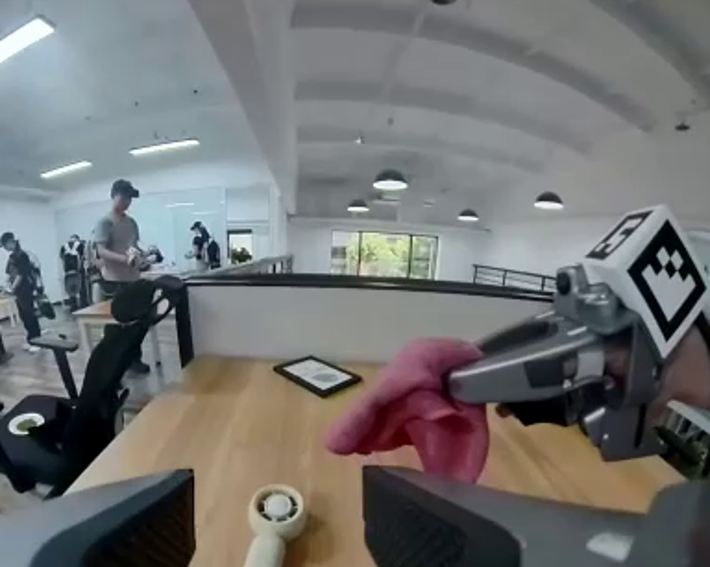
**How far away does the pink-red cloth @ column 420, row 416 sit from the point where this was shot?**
18.0 centimetres

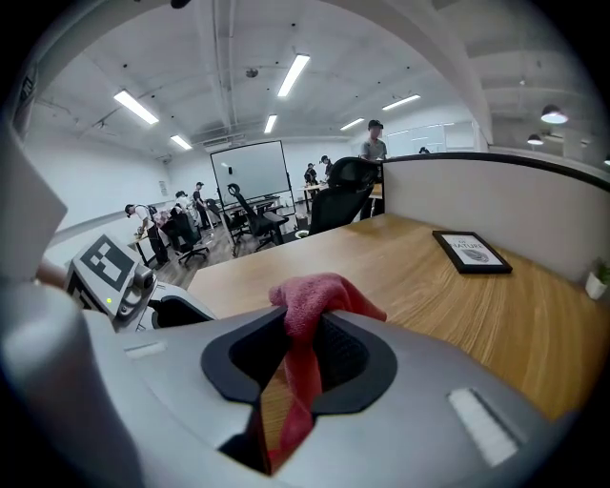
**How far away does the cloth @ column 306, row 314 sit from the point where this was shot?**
8.7 centimetres

